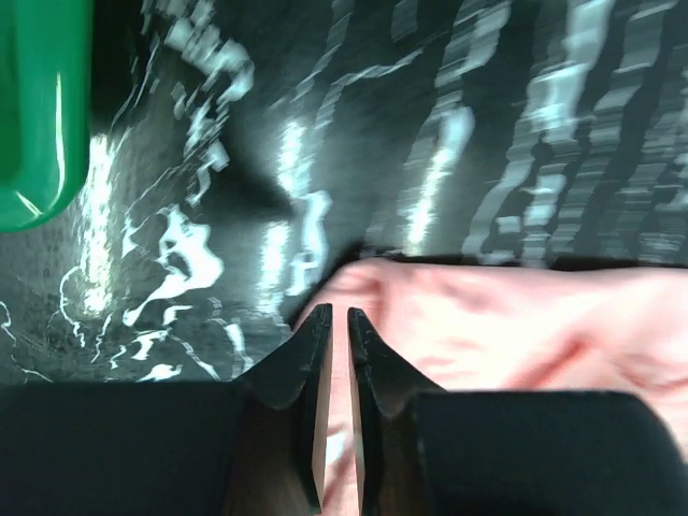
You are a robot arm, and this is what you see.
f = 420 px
Operator: which one closer to camera, pixel (496, 87) or pixel (277, 109)?
Robot: Pixel (277, 109).
Operator: farther from camera: pixel (421, 137) than pixel (638, 346)? Answer yes or no.
Robot: No.
Operator: How far off is pixel (67, 286) from whoever took this picture?
Robot: 17 centimetres.
Operator: Guess how far pixel (205, 177) is from the lens.
Robot: 17 centimetres.
Operator: Can you estimate how far pixel (277, 109) is from pixel (638, 346)?
Robot: 31 centimetres.
Operator: Depth estimate for pixel (416, 129), please.
Robot: 19 centimetres.
